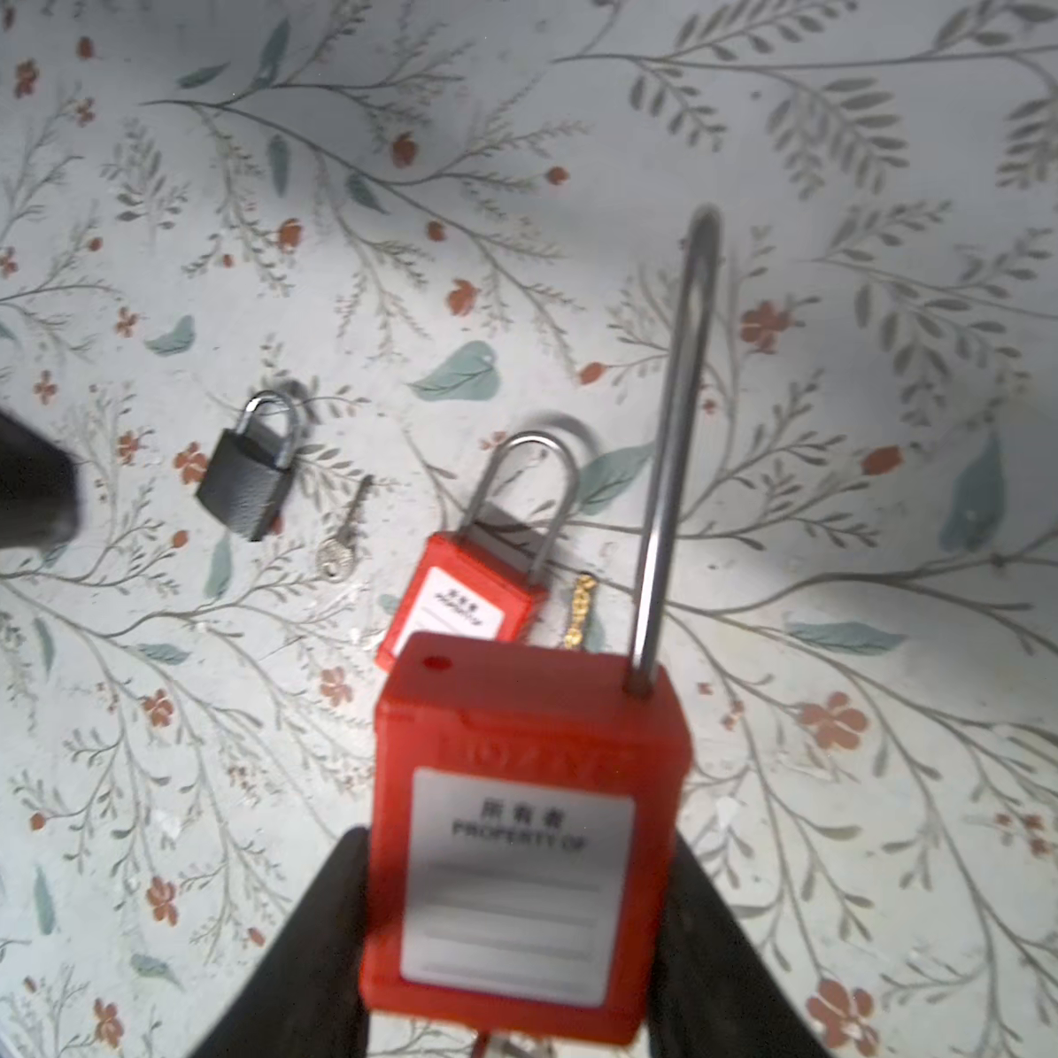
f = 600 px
Tell me the distance from the camera to the padlock at (474, 595). Answer in centimetres. Round it. Number only.

18

Tell me the distance from the camera to the silver key. Answer in centimetres. Round it. Number only.

22

Tell me the distance from the camera to the white label at (521, 853). Answer in centimetres. Round it. Number only.

7

Give me the width of the white label at (521, 853), please. Answer in centimetres. Round it. Number only.

3

